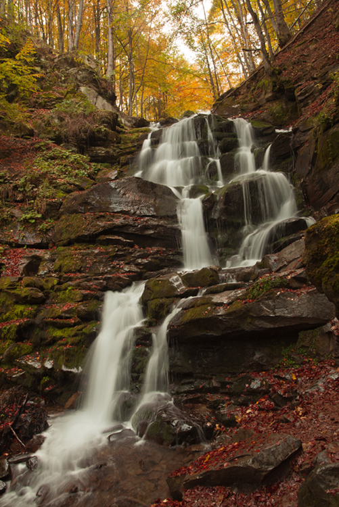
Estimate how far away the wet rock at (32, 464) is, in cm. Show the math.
Edges: (32, 456), (32, 470)
True size ≈ 25.1 cm
Size in the image = 470 − 456 = 14 px
Focal length ≈ 280 px
Depth = focal length × true size / size in the image = 280 × 25.1 / 14 = 502.0 cm
